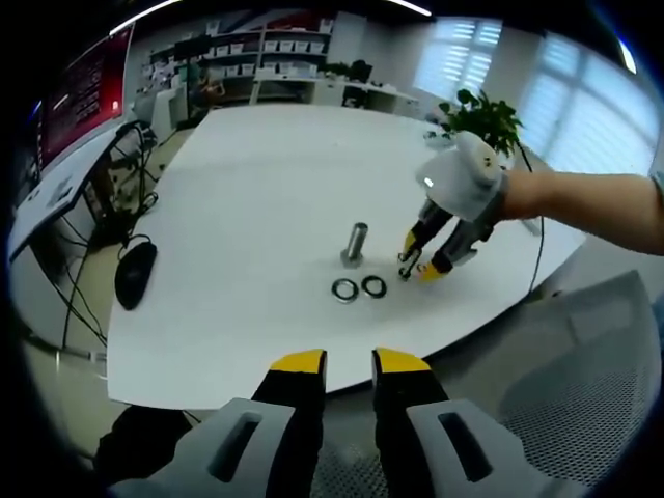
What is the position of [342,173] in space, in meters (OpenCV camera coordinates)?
(-0.004, -0.184, 0.492)

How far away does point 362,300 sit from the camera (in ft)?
0.939

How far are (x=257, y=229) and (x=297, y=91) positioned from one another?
424.6 cm

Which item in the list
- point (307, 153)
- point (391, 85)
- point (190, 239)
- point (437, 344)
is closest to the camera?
point (437, 344)

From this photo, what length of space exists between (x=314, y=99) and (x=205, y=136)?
2.615m

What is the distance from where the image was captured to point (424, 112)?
328.5 centimetres

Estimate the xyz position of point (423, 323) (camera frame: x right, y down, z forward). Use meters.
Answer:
(0.109, 0.097, 0.277)

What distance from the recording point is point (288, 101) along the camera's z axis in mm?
3376

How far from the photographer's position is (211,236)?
12.06 inches

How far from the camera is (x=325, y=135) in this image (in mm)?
659

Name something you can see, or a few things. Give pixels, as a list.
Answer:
- red screen [83,88]

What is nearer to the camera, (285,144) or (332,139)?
(285,144)

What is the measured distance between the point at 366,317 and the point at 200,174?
470mm

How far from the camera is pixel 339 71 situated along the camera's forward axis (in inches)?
104.00

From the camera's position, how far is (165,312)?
211 millimetres

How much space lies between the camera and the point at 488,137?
0.731 metres

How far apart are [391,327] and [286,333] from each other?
0.428ft

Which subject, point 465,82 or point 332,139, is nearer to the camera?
point 332,139
